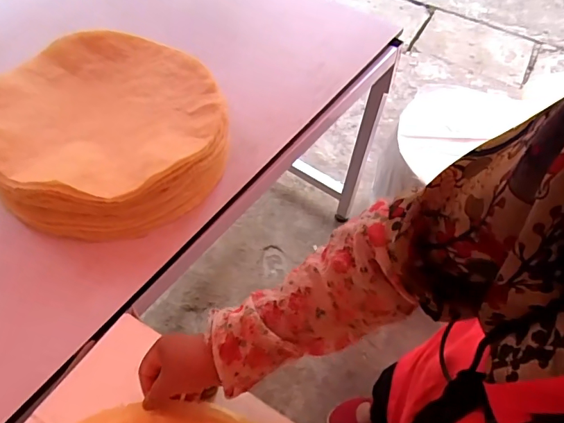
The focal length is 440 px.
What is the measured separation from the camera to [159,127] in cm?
70.6

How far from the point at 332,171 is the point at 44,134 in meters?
1.16

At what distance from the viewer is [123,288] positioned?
595 millimetres

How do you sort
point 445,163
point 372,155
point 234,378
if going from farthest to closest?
1. point 372,155
2. point 445,163
3. point 234,378

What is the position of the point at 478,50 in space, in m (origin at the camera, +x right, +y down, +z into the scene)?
(1.014, -0.829, 2.211)

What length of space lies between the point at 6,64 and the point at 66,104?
313 millimetres

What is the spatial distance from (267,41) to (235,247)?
67.8 cm

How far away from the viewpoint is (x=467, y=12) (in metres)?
2.48

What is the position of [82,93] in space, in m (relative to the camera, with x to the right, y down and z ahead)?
(-0.334, -0.197, 0.734)

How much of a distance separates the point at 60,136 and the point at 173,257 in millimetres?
264

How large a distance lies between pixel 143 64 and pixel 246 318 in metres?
0.55

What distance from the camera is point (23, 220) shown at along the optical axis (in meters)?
0.65

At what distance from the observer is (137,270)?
0.61m

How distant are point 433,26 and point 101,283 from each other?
236.0 cm

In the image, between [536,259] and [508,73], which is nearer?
[536,259]

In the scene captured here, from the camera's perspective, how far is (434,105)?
1163 millimetres

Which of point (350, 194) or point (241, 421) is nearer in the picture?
point (241, 421)

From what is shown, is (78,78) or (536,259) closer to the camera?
(536,259)

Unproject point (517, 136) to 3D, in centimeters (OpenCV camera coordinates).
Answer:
(15.8, -5.1, 29.0)

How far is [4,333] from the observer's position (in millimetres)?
562

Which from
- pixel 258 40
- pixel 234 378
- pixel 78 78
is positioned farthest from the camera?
pixel 258 40

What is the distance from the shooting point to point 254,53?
1.38m

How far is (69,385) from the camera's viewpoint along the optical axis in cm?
53.1
